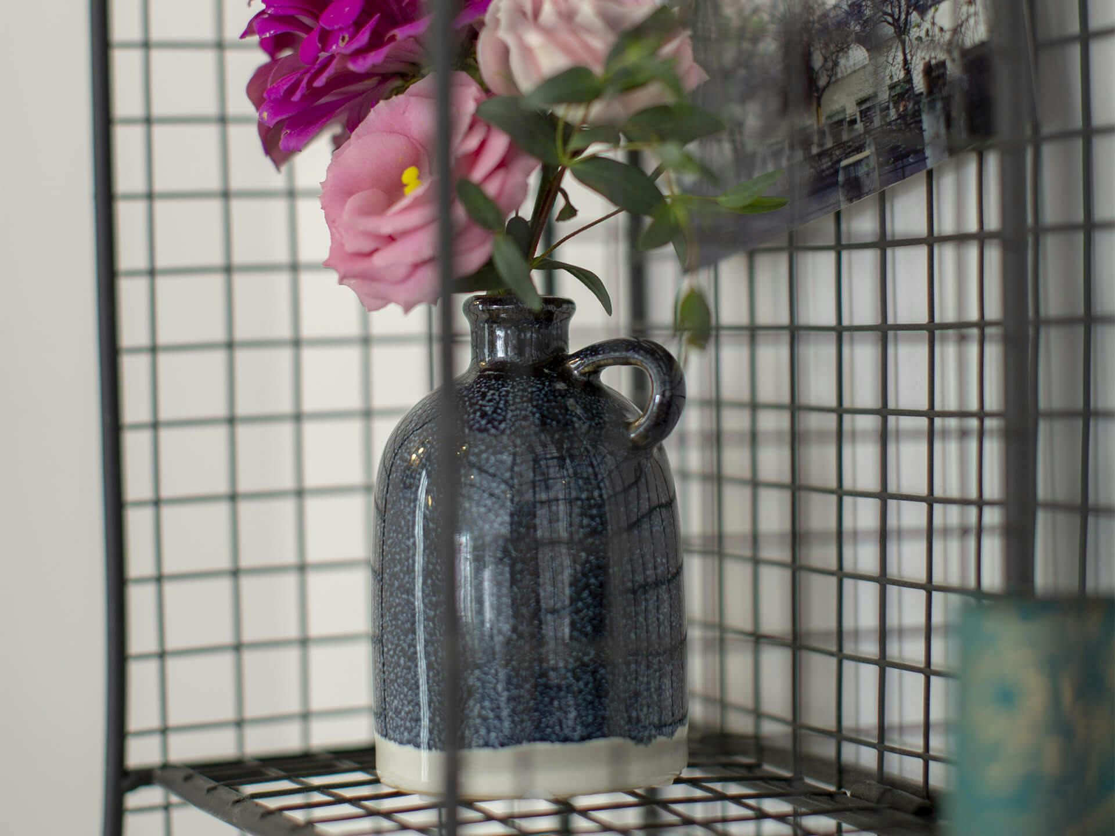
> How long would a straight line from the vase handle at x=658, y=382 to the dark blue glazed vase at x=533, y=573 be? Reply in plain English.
That's roughly 0.066 m.
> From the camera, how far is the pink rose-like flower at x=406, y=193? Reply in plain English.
The depth is 0.503 m.
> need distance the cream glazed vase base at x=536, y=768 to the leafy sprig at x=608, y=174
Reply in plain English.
Looks like 0.172 m.
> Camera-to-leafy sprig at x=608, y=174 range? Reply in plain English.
Estimated at 0.475 m.
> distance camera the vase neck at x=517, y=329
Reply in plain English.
0.528 m.
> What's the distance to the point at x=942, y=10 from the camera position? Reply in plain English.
Looks like 0.517 m.
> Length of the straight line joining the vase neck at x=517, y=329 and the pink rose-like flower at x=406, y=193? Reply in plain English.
Somewhere around 0.056 m.
